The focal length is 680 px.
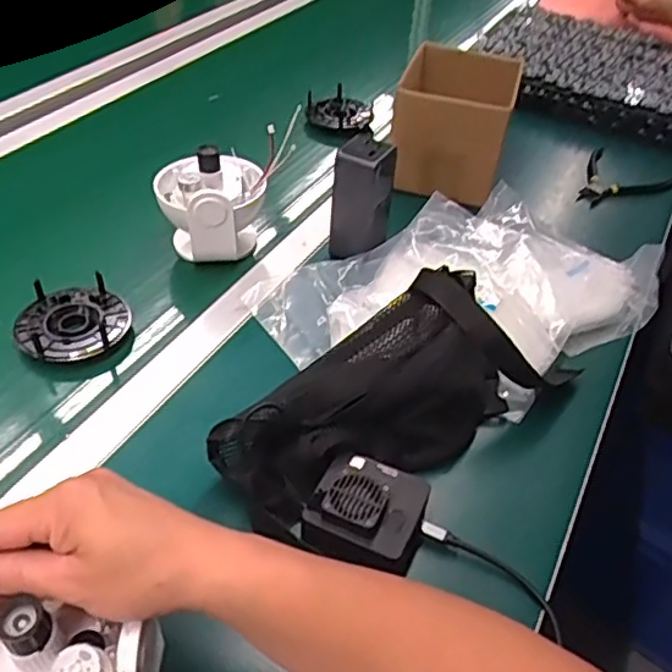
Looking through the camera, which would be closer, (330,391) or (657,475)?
(330,391)

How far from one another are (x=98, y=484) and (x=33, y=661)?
104 millimetres

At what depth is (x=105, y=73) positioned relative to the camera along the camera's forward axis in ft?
3.411

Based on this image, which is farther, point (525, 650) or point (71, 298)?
point (71, 298)

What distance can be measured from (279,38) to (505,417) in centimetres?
90.2

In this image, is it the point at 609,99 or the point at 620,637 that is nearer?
the point at 609,99

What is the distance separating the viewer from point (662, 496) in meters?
0.955

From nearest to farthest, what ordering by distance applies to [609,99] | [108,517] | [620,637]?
[108,517]
[609,99]
[620,637]

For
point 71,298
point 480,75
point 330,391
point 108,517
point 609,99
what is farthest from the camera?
point 609,99

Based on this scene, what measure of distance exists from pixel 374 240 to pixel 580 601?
86.4cm

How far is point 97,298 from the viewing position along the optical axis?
0.669 m

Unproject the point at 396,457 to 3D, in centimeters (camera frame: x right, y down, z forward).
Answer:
(4.8, 9.7, 54.8)

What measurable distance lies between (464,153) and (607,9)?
1.930 feet

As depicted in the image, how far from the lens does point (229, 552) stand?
351 millimetres

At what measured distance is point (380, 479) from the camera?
1.696 feet

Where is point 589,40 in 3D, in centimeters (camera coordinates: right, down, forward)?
(37.8, -44.0, 102.2)

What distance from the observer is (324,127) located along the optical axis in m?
0.952

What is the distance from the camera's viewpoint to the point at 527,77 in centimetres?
97.1

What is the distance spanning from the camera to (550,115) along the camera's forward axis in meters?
0.981

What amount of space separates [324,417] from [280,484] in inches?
2.37

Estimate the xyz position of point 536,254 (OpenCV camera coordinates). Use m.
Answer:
(0.212, -0.086, 0.722)

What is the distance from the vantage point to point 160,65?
43.51 inches

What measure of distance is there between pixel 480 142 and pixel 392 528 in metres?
0.465
